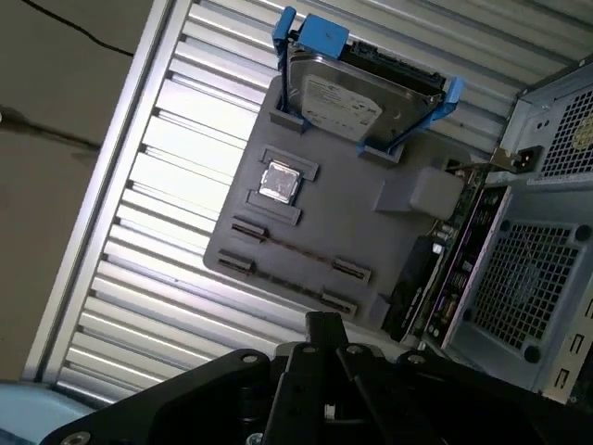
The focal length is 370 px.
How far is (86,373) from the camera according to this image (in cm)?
38.3

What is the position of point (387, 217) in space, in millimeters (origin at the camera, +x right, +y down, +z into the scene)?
(91, -10, 368)

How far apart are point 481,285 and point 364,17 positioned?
11.08 inches

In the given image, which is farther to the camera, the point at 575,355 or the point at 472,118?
the point at 472,118

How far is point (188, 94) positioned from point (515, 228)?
0.326 metres

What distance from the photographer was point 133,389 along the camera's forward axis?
15.09 inches

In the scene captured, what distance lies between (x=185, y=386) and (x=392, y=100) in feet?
0.676

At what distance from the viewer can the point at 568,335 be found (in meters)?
0.209

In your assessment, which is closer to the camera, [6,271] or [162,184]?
[162,184]

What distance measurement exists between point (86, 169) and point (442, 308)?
115.0 cm

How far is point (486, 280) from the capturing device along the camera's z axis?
0.303m

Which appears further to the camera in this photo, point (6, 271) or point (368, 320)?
point (6, 271)

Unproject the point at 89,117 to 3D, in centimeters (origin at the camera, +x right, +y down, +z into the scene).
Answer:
(-64.2, -33.8, 112.0)

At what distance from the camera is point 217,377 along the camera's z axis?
4.04 inches

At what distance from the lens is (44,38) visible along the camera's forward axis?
1.104 metres

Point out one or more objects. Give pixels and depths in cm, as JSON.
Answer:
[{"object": "gray tray", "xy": [372, 231], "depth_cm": 36.9}, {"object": "ram", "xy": [296, 251], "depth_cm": 36.8}]

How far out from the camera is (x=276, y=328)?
38.1 cm

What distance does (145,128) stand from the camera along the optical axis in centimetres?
36.9
